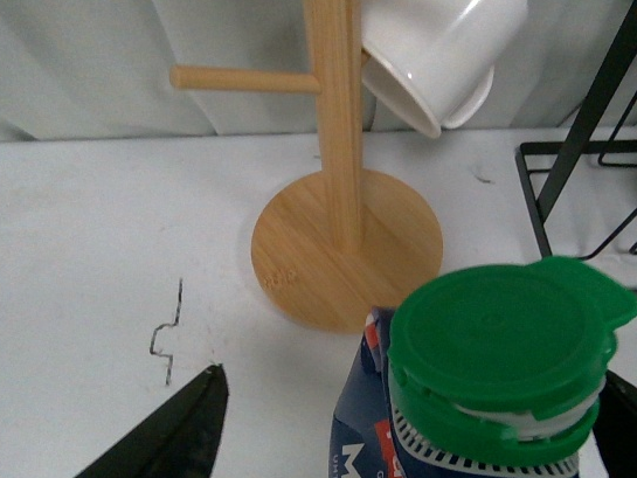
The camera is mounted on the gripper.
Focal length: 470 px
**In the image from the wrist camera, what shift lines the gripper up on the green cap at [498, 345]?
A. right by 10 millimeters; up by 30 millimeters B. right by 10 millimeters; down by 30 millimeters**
A. right by 10 millimeters; up by 30 millimeters

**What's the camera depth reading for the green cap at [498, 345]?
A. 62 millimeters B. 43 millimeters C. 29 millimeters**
A. 62 millimeters

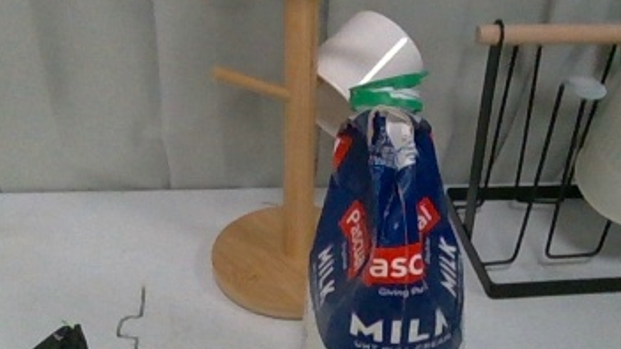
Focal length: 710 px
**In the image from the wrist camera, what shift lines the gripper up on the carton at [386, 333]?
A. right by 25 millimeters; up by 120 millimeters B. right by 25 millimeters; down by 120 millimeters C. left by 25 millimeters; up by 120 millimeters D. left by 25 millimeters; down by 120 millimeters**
B. right by 25 millimeters; down by 120 millimeters

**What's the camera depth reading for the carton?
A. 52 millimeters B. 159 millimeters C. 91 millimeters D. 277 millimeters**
D. 277 millimeters

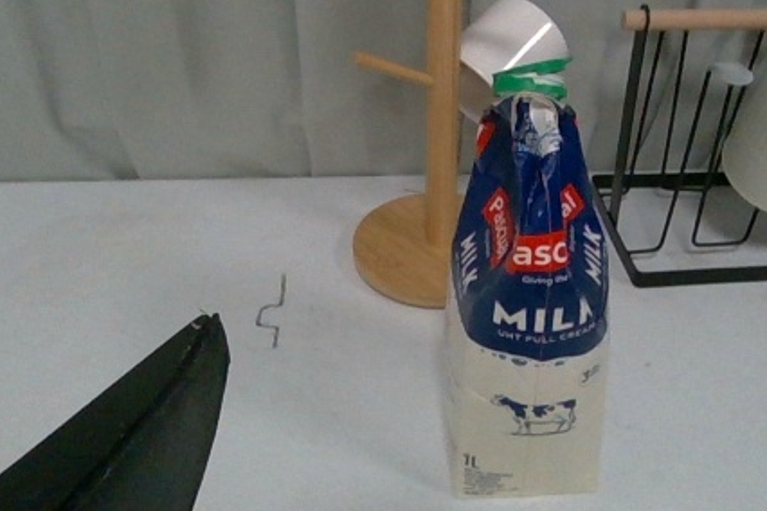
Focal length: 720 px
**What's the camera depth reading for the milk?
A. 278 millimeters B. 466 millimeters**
A. 278 millimeters

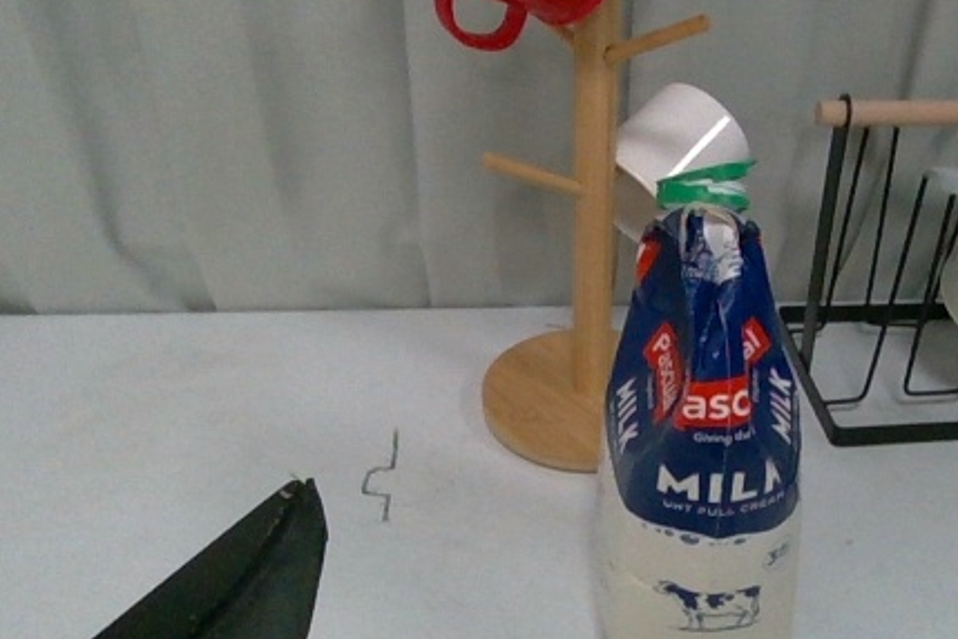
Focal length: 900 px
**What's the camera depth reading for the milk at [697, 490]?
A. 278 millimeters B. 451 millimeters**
A. 278 millimeters

